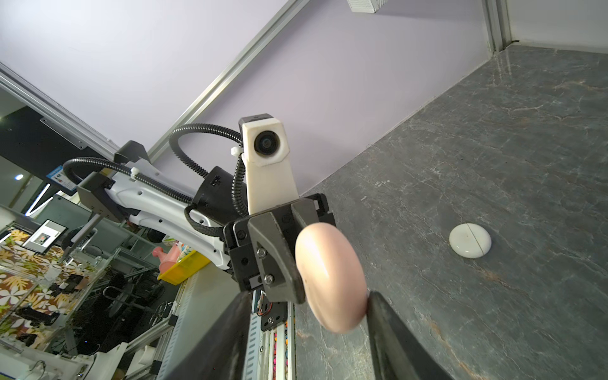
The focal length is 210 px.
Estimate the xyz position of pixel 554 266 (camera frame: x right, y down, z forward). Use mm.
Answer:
(295, 94, 255)

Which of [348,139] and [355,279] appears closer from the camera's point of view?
[355,279]

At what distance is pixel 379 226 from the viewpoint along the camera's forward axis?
44.5 cm

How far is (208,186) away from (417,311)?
334 mm

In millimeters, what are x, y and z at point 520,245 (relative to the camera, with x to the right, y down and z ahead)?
(286, 80, 286)

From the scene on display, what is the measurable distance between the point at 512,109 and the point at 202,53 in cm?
68.9

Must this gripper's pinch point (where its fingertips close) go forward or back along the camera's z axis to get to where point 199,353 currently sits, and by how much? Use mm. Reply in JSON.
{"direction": "back", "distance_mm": 33}

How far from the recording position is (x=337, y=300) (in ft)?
0.296

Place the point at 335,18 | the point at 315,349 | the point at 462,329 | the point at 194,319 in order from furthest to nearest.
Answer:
the point at 194,319 > the point at 335,18 > the point at 315,349 > the point at 462,329

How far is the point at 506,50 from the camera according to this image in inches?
20.48

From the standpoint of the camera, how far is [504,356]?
9.36 inches

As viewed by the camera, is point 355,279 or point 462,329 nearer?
point 355,279

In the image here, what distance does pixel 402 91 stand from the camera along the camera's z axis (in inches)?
24.09

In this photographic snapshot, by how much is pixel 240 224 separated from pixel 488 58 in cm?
77.6

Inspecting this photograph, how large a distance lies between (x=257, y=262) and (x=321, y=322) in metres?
0.088

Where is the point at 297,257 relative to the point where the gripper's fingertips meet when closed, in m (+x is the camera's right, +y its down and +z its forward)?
(-0.004, -0.012, 0.021)

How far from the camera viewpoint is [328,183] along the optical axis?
0.656 m

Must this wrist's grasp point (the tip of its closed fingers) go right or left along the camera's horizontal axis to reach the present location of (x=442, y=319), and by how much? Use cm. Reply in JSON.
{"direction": "right", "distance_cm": 18.6}

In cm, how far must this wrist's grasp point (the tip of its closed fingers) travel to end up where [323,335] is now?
35.4

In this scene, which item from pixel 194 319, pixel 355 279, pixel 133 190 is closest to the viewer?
pixel 355 279

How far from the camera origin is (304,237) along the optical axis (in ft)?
0.360

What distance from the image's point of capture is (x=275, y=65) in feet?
1.819

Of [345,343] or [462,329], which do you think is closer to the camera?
[462,329]

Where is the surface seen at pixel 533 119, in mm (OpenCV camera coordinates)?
(399, -104, 377)

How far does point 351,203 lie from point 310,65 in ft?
1.158

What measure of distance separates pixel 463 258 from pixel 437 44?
522 mm

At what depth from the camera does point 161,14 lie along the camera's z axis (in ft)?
1.583
